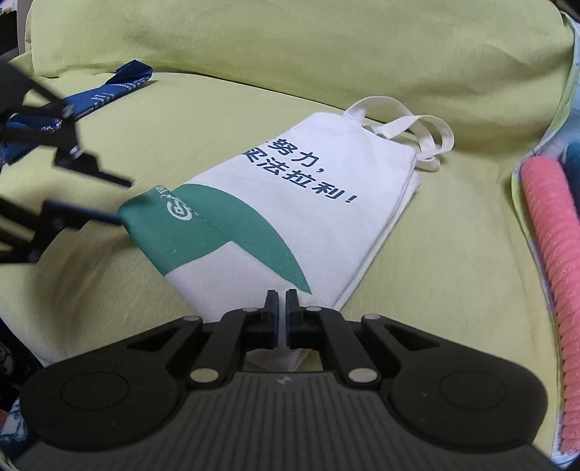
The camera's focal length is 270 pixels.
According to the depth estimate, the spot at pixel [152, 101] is four hundred five millimetres from the camera.
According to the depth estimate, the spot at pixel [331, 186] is two hundred forty-six millimetres from the camera.
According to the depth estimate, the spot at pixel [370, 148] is three hundred seven millimetres from the camera.
